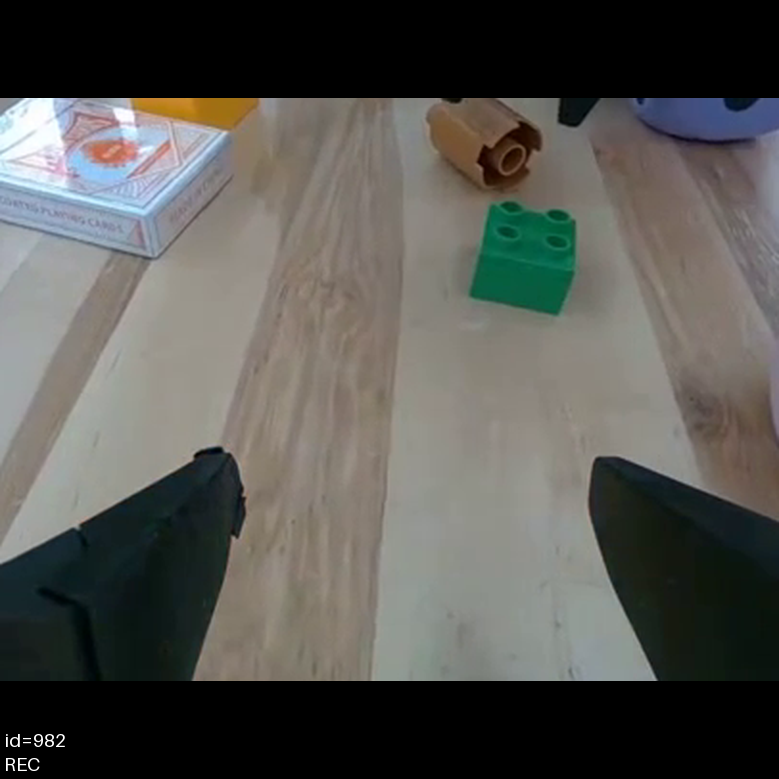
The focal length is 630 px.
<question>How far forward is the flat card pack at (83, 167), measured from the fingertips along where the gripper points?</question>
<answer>around 14.4 centimeters</answer>
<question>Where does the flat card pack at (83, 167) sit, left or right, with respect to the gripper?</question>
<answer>left</answer>
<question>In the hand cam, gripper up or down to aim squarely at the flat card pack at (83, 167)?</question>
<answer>up</answer>
